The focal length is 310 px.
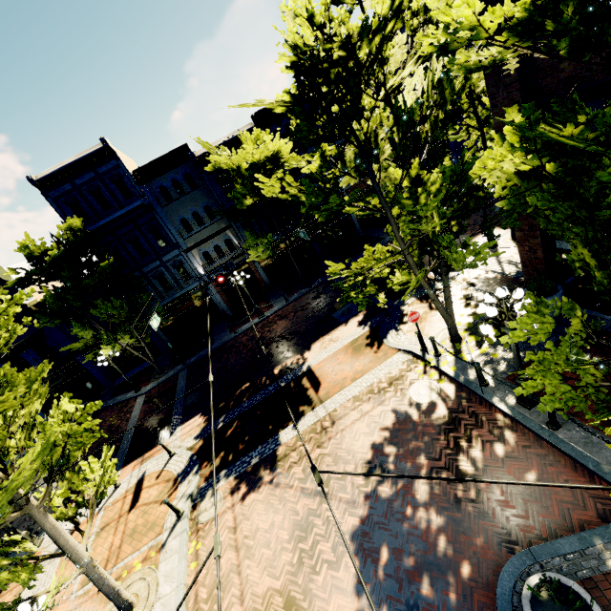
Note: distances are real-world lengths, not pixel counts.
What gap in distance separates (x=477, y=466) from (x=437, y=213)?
622 centimetres

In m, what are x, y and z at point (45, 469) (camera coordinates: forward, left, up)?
(6.65, 5.66, -3.57)

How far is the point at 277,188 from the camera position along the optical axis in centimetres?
871

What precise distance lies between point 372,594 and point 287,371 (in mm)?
9131

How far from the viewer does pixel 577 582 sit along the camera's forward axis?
5238 mm

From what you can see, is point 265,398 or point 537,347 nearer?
point 537,347

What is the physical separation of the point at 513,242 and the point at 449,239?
977cm

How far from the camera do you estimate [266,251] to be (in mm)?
20609

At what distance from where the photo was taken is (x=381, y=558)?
22.6 ft

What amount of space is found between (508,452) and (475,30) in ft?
27.6

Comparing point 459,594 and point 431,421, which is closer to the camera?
point 459,594

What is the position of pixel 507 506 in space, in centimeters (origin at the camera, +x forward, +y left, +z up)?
(663, -438, -436)

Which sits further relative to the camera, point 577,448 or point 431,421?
point 431,421

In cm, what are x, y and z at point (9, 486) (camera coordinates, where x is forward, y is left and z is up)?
(552, 536, -327)

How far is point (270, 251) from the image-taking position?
2064cm

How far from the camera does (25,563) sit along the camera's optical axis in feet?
21.9

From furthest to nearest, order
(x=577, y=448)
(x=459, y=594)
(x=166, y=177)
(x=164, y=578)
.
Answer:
(x=166, y=177) → (x=164, y=578) → (x=577, y=448) → (x=459, y=594)

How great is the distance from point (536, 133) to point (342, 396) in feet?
32.8

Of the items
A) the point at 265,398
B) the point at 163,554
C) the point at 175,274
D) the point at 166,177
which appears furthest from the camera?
the point at 175,274

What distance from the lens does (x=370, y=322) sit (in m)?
15.0

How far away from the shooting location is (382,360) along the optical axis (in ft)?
40.5

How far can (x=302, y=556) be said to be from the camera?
25.3ft

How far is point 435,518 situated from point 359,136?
9.82 meters
